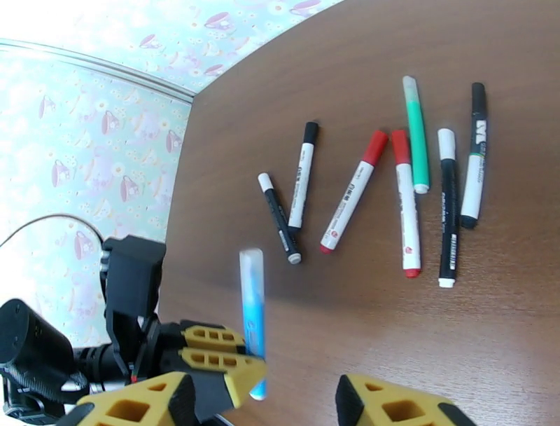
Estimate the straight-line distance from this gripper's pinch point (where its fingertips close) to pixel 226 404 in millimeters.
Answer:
128

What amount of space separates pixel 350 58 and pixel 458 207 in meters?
0.26

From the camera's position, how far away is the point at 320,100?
0.37 m

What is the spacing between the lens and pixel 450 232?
0.22 meters

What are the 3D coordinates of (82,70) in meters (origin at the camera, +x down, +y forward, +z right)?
(-0.441, 0.558, -0.509)

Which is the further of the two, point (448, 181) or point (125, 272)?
point (448, 181)

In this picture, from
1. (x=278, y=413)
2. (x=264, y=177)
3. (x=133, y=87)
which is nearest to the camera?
(x=278, y=413)

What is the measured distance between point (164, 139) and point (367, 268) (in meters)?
0.67

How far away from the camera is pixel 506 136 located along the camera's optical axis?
187 mm

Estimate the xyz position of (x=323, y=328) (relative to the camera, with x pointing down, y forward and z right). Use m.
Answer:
(0.103, 0.314, 0.057)

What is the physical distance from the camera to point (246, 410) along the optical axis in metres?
0.38

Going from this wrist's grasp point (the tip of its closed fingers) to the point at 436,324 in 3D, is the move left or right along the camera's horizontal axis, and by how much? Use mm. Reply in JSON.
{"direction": "right", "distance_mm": 143}

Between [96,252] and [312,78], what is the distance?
0.60m

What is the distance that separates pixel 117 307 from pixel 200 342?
0.07m

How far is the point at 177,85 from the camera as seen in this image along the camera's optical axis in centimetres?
73.2

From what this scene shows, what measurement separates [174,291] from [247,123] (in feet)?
1.24

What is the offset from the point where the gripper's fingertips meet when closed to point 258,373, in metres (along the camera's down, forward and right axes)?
(0.054, 0.115, -0.013)

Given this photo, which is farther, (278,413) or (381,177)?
(278,413)

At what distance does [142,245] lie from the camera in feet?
0.61

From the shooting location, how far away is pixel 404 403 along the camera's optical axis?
67 mm

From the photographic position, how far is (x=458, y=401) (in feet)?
0.61

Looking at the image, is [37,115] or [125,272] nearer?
[125,272]

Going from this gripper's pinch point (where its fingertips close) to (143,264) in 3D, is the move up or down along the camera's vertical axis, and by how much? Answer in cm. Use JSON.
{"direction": "up", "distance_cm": 3.2}

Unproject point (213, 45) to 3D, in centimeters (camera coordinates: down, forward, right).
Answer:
(-44.0, 56.6, -13.6)

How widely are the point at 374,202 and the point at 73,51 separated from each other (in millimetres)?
805

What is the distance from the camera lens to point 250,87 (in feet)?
1.70

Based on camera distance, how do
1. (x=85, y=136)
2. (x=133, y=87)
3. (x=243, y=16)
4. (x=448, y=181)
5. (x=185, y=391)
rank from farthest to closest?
1. (x=133, y=87)
2. (x=85, y=136)
3. (x=243, y=16)
4. (x=448, y=181)
5. (x=185, y=391)
